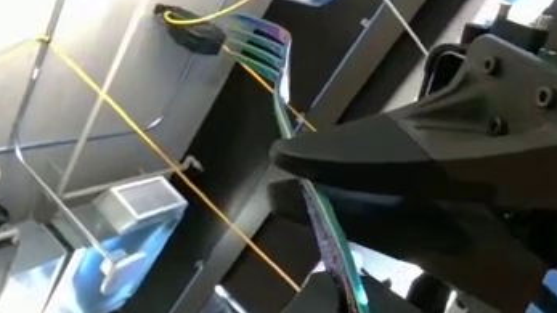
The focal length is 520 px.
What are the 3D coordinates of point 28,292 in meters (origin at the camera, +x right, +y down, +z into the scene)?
(-1.560, 0.853, 3.207)

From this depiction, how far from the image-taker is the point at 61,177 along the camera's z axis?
10.382ft

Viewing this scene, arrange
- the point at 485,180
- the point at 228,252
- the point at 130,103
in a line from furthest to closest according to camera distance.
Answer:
the point at 228,252, the point at 130,103, the point at 485,180

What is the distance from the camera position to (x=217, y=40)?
3024mm

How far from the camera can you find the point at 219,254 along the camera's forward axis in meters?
4.025

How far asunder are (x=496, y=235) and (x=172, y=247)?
425.9cm

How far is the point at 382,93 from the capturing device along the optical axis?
3337 mm

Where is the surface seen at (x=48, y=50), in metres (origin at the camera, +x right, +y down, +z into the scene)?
(-1.048, -0.478, 2.463)

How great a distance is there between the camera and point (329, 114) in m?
3.402

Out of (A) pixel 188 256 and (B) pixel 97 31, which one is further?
(A) pixel 188 256

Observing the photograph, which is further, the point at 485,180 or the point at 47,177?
the point at 47,177

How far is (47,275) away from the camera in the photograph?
3210mm

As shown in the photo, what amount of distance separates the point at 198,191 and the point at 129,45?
4.460 ft

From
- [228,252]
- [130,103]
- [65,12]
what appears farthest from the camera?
[228,252]

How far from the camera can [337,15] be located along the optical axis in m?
3.299

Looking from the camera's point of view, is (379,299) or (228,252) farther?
(228,252)

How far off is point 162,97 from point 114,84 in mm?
448

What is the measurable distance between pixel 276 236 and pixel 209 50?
1.450 metres

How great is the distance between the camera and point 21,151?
2.767m

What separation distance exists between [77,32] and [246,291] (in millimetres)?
2257

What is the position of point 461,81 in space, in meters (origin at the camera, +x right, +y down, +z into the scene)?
(0.056, -0.023, 0.160)

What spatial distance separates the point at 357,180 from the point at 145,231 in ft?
12.356

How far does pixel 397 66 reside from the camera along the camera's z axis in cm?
327.3
